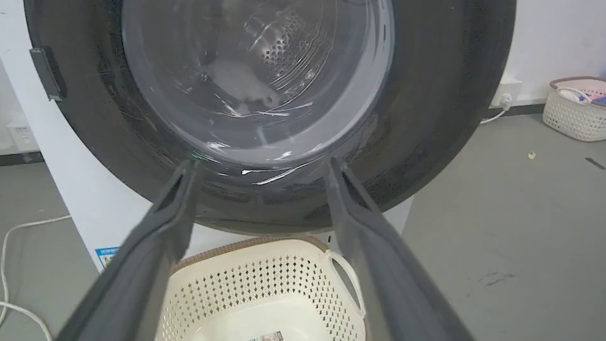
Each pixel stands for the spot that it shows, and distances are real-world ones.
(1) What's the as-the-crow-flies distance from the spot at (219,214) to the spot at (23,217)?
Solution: Roughly 71.8 centimeters.
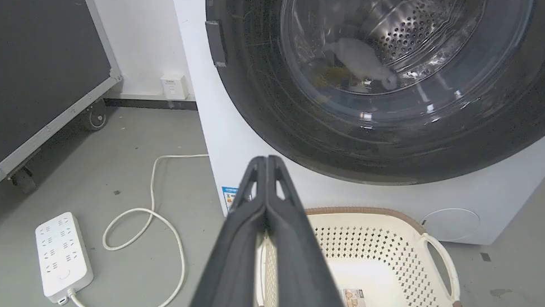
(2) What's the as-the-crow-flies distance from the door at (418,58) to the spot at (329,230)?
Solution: Roughly 35.9 centimeters.
